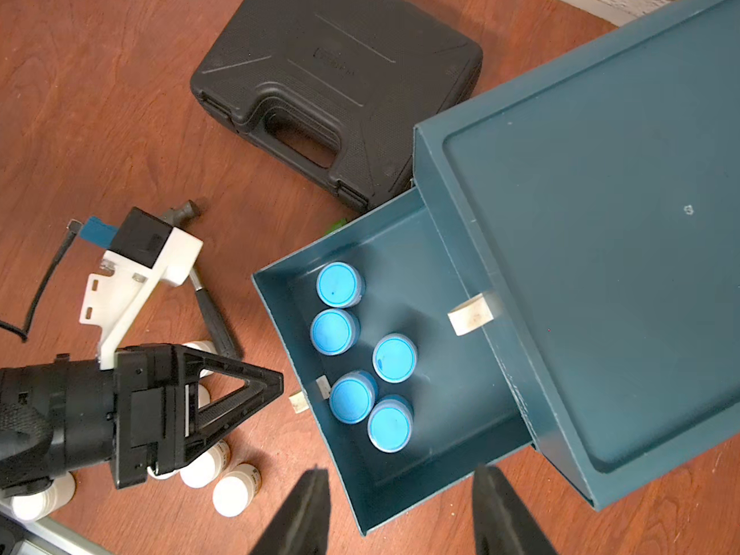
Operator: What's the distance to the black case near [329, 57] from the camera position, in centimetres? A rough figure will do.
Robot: approximately 36 cm
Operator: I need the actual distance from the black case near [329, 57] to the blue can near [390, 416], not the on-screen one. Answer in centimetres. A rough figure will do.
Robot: approximately 30 cm
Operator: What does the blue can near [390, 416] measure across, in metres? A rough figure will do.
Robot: approximately 0.03 m
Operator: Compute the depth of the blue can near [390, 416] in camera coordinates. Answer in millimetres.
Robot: approximately 289 mm
